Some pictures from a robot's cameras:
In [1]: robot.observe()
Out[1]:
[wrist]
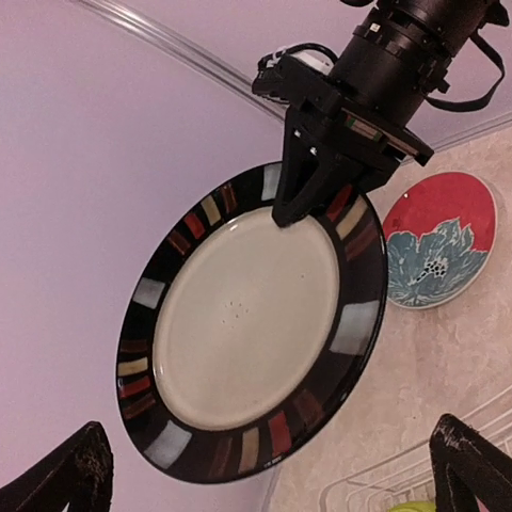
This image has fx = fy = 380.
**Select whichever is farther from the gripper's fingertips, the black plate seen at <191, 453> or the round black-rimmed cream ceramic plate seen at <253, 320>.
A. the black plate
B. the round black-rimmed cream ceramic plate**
B

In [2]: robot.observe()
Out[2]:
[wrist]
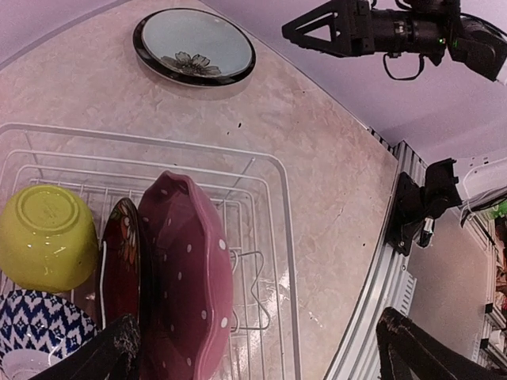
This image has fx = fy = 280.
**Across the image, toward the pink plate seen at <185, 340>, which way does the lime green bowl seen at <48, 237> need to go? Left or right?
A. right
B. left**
A

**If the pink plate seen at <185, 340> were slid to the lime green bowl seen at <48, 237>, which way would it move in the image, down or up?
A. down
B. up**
B

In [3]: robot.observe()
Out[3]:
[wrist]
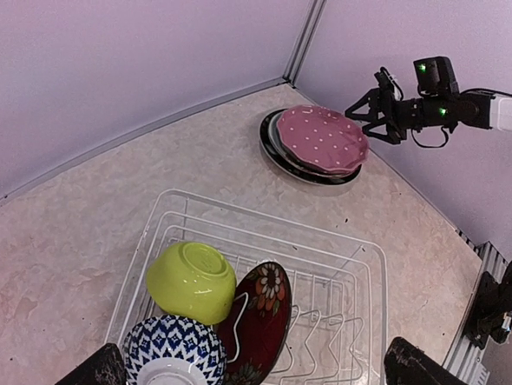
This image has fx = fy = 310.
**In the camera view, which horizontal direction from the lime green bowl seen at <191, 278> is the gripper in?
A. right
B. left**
A

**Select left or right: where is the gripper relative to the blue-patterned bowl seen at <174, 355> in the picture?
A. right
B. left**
A

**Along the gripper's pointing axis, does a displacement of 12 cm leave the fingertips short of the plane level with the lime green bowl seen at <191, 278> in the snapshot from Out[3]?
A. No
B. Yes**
B

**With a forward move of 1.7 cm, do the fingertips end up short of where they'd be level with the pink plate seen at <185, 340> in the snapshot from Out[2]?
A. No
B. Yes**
B

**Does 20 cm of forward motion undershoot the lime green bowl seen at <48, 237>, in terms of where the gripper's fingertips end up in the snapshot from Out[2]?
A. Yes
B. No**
B

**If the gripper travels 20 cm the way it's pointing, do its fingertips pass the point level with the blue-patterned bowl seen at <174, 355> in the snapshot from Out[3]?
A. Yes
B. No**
A

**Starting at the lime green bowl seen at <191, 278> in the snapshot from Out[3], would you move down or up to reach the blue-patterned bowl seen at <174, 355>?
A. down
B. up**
A

